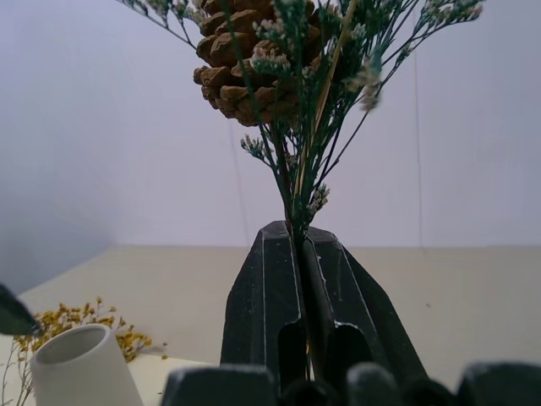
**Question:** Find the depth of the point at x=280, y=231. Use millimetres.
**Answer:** Approximately 84 mm.

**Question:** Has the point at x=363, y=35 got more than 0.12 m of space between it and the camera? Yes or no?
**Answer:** No.

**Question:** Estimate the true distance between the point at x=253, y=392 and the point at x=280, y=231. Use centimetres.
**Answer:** Approximately 4.4 cm.

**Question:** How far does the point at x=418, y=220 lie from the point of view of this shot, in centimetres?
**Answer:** Approximately 63.7 cm.

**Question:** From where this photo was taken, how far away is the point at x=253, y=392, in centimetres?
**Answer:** Approximately 4.5 cm.

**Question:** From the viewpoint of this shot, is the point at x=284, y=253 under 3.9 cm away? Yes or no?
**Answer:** No.

